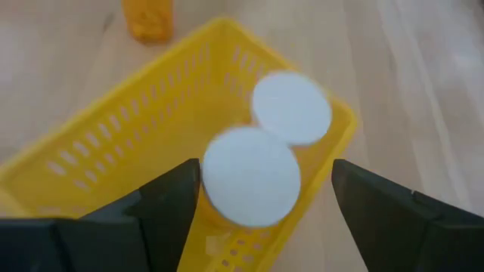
Q: If the aim is to nudge the white cap near (251,174) so it ends up nearer the bottle near (148,13), should the gripper contact the white cap near (251,174) on its right or left side from the camera's perspective?
A: Right
Q: Were the wrist camera rolled upside down about its lens axis, would the bottle near (148,13) show up to the left or right of the white cap near (251,174)?
A: Right
Q: Where would you grab the basket near (148,128), its right or left side, to pull it in toward the middle of the image?
A: Right
Q: Suppose a sound pulse were emitted from the camera. Which would it hit sooner, the white cap near (251,174) or the bottle near (148,13)?
A: The white cap
Q: If you cropped rows off the top of the photo one at a time, which of the bottle near (148,13) or the white cap near (251,174) would disappear first?
A: The bottle
